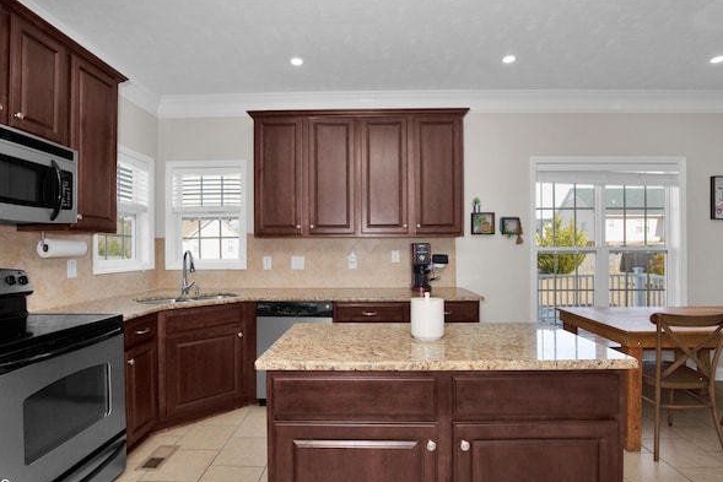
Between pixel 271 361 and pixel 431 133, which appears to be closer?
pixel 271 361

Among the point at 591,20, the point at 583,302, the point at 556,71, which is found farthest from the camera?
the point at 583,302

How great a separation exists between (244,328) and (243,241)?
1010mm

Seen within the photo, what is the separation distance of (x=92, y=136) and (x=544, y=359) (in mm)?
2764

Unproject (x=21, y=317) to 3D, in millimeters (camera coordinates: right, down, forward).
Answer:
(-1814, 407, 2290)

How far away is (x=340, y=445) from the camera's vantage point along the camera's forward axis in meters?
1.39

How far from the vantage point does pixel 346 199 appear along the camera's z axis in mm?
3701

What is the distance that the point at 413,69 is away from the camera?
3.41m

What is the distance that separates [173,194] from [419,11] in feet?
8.99

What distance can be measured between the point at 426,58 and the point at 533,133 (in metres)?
1.43

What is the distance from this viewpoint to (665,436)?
285cm

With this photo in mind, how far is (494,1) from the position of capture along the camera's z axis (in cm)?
250

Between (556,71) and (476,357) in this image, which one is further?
(556,71)

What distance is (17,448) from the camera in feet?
5.47

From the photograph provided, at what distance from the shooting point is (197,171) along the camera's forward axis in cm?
408

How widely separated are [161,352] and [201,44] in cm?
214

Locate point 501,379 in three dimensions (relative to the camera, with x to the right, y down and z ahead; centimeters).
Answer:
(46, 45, 139)

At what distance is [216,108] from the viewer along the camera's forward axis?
13.2 feet

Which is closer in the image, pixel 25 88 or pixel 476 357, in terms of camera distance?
pixel 476 357

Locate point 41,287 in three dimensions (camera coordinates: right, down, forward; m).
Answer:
(-2.00, 0.29, 2.68)

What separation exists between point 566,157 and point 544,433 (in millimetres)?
3275

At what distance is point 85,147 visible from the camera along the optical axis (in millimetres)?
2575

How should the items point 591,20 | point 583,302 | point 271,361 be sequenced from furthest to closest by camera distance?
point 583,302
point 591,20
point 271,361
